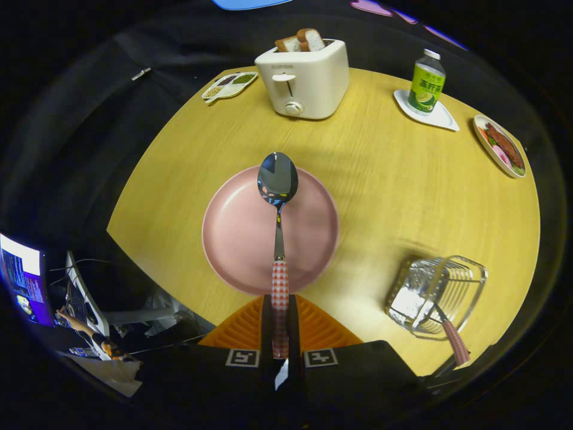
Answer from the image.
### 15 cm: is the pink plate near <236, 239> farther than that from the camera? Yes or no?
yes

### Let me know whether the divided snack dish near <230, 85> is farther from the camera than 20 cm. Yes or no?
yes

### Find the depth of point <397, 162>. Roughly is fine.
approx. 27 cm

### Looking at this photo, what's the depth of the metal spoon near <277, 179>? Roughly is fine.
approx. 17 cm

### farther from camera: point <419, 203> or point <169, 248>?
point <169, 248>

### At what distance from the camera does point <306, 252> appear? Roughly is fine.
approx. 26 cm

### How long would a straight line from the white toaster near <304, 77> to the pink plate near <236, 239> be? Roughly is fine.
approx. 31 cm

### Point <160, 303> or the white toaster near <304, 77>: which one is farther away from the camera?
point <160, 303>

